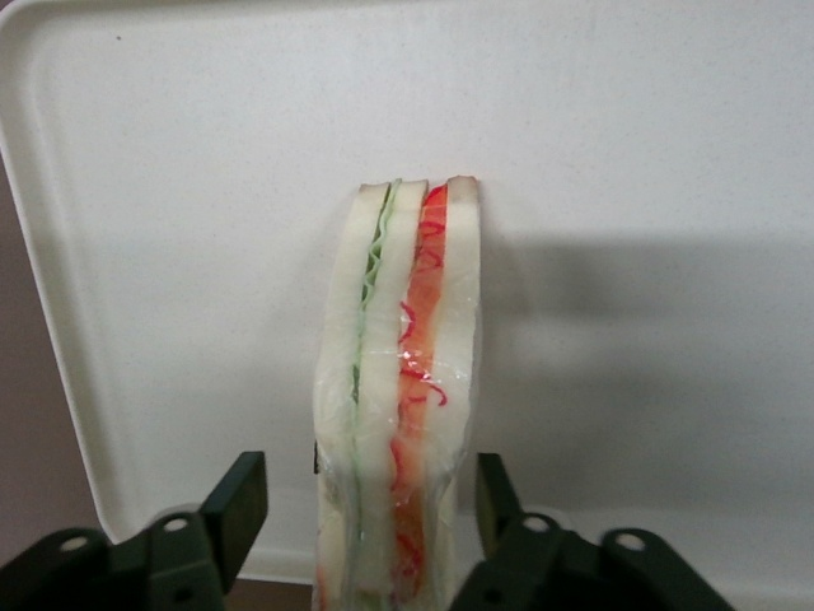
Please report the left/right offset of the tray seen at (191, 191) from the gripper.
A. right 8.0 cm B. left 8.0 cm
B. left 8.0 cm
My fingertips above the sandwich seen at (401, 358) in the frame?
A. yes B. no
B. no
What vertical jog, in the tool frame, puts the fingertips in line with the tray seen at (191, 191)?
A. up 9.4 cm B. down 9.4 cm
A. up 9.4 cm
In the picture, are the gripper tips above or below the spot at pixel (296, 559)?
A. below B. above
B. above
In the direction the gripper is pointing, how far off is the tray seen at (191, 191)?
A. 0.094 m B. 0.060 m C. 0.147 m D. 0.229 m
B. 0.060 m
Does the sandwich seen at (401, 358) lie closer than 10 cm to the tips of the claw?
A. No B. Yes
B. Yes
